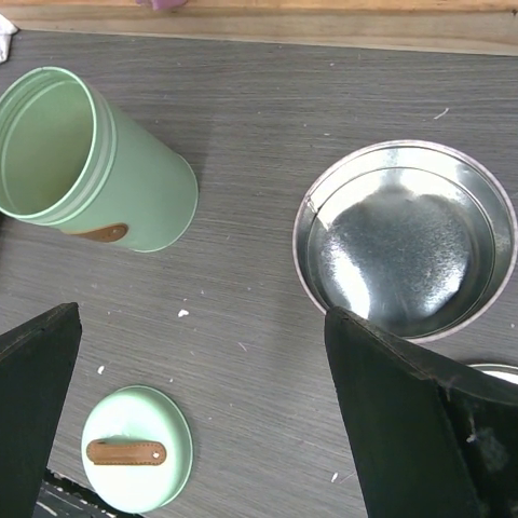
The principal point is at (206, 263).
Estimate the offset from the camera to the green lid in cm, expressed along x right, y down, z forward. (-6.2, 13.3, 37.7)
